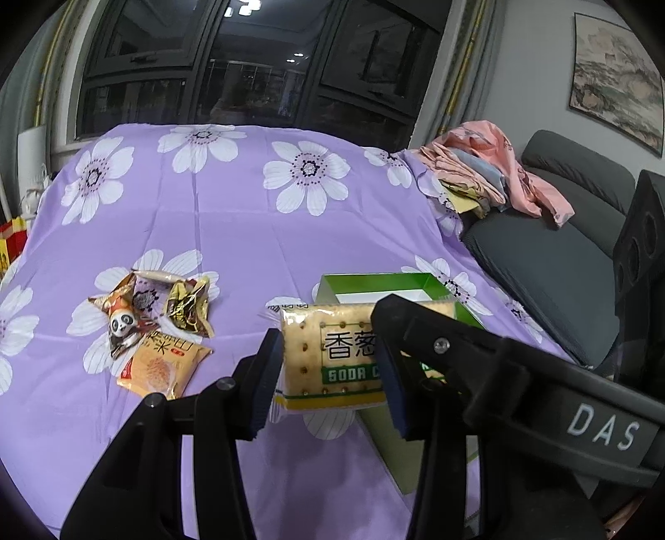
Compare pixel 335,352 with pixel 227,107: which one is closer to the camera?
=> pixel 335,352
How far is pixel 376,105 from where the picture was taken (m)? No need to be exact.
=> 1.19 metres
So how far away from us is pixel 245,445 in this picture (m)? No need to be exact.
=> 0.19 metres
